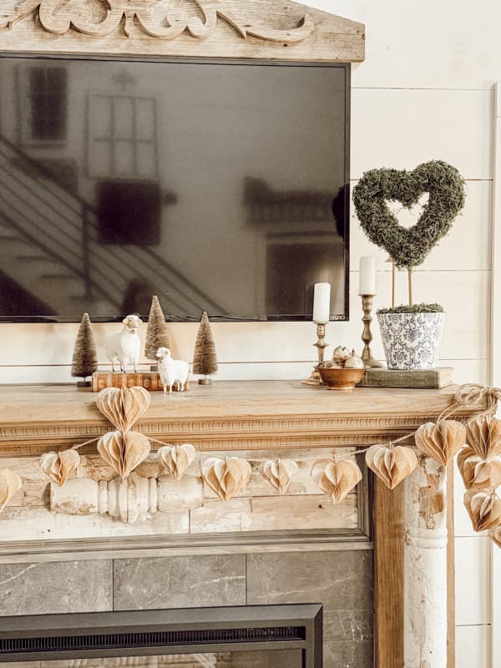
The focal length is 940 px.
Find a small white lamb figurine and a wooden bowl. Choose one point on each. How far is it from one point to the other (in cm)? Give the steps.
Small white lamb figurine: pixel (125, 345), depth: about 218.0 cm
Wooden bowl: pixel (341, 377), depth: about 217.8 cm
Offset across the image: about 50.4 cm
Depth offset = 218.0 - 217.8 = 0.2 cm
Total distance = sqrt(offset across the image^2 + depth offset^2) = sqrt(50.4^2 + 0.2^2) = 50.4 cm
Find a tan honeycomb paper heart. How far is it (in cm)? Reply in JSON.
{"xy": [123, 405], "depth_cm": 202.8}
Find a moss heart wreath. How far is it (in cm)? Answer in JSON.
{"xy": [409, 196], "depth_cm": 224.3}
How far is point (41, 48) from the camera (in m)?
2.339
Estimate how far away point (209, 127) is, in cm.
237.7
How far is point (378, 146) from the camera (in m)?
2.527
